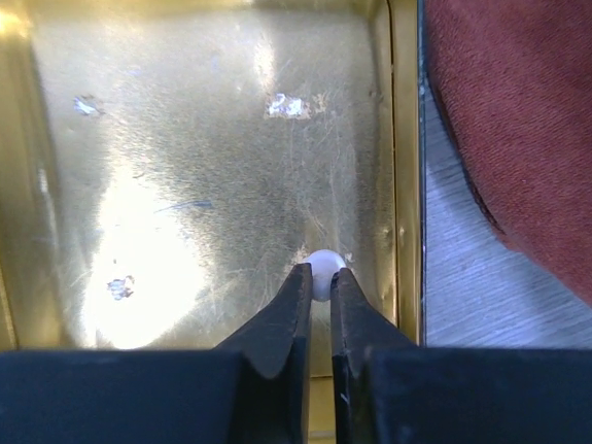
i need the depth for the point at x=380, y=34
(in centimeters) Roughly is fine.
The depth is 18 cm.
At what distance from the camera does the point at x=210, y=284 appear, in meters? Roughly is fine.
It's about 0.20 m away.
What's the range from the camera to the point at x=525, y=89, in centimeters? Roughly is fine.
Close to 16 cm.
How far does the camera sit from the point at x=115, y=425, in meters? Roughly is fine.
Around 0.03 m.
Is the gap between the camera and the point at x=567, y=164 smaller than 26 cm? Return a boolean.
true
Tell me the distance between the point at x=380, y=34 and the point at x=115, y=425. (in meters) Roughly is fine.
0.18 m or so.
